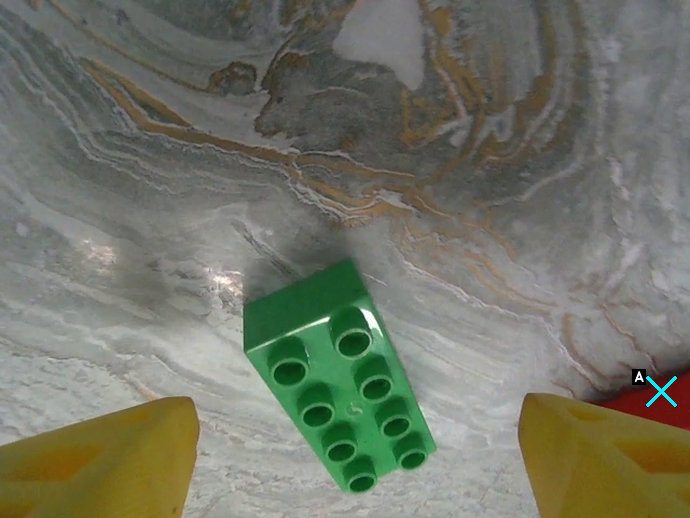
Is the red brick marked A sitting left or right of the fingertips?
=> Right
